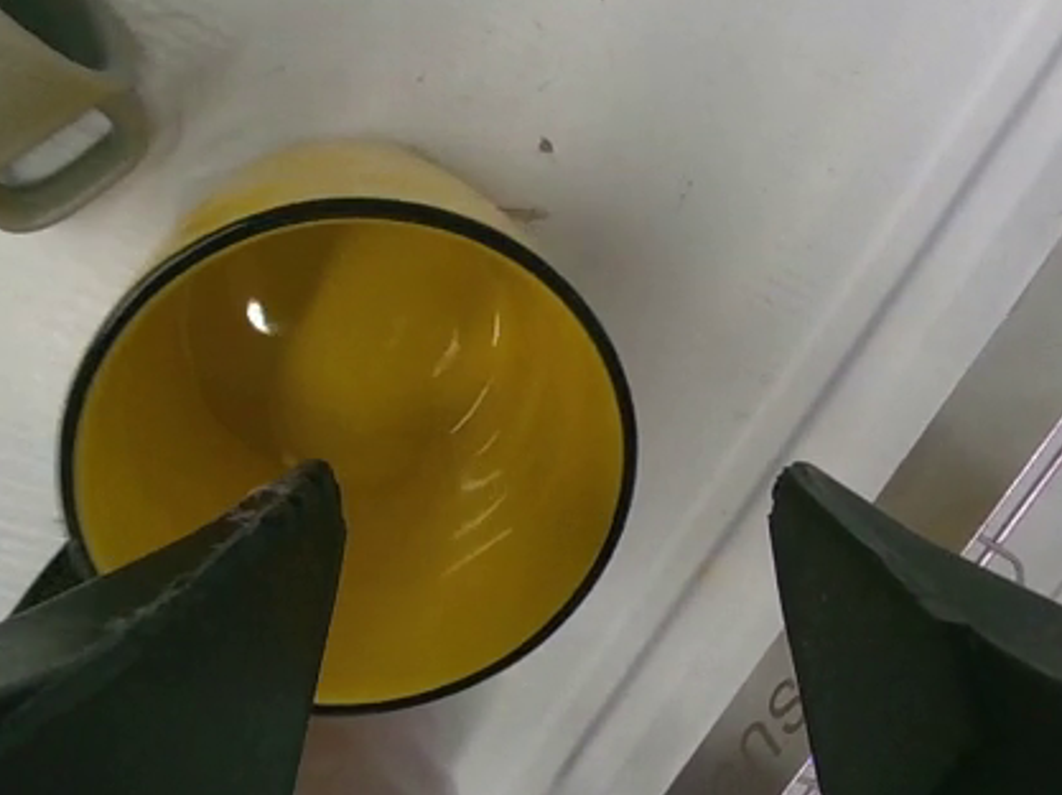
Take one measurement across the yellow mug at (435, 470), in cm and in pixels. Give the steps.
Physical size ≈ 8.6 cm
Edges: (134, 288), (600, 570)
Size in the image = √((600 − 134)² + (570 − 288)²) = 545 px
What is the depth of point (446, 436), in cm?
24.3
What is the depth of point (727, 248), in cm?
24.9
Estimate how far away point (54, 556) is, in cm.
23.3
